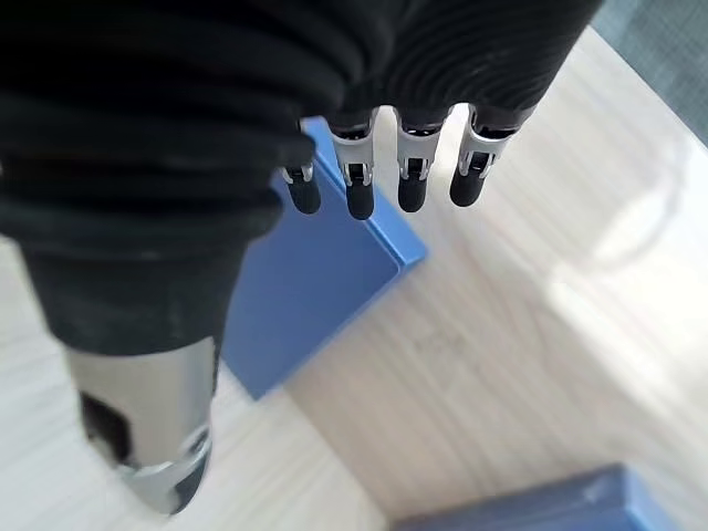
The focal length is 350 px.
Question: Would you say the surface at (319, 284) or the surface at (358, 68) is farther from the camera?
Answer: surface at (319, 284)

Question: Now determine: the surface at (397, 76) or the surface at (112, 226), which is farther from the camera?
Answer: surface at (397, 76)

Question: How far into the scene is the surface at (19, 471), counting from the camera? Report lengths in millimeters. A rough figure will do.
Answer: 200

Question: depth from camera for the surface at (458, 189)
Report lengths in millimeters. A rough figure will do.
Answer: 154

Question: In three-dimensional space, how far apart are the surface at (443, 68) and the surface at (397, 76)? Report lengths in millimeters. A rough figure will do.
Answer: 10

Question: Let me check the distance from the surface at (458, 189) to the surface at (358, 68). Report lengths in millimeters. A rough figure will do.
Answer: 106

